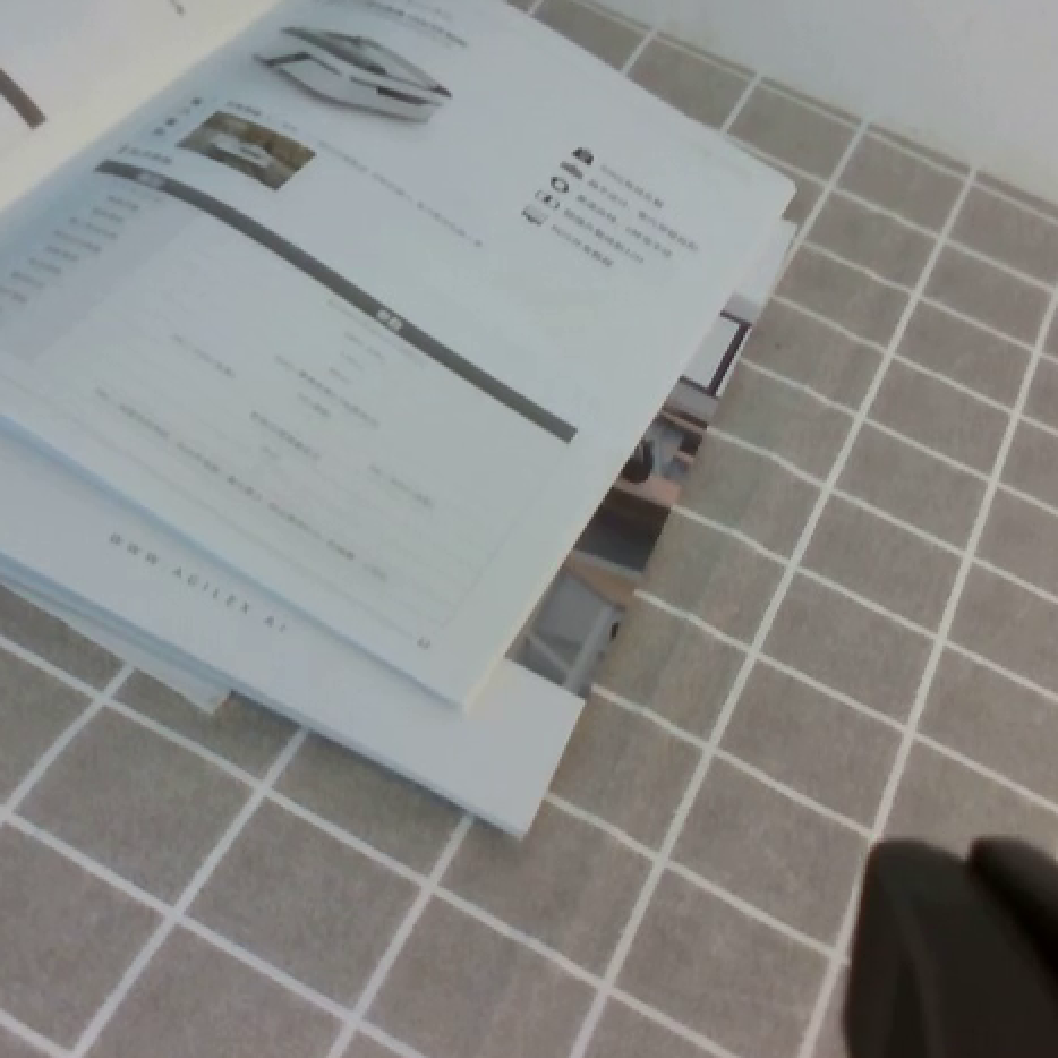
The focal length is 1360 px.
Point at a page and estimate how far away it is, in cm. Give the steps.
Pixel: (363, 316)
Opposite edges: (123, 140), (626, 455)
Apparent size = √((626 - 123)² + (455 - 140)²) = 593 px
True size ≈ 20.1 cm
Distance from the camera = focal length · true size / apparent size = 1360 · 20.1 / 593 = 46.1 cm
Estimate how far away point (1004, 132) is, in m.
0.570
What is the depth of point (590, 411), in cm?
43.9
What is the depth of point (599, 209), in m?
0.495
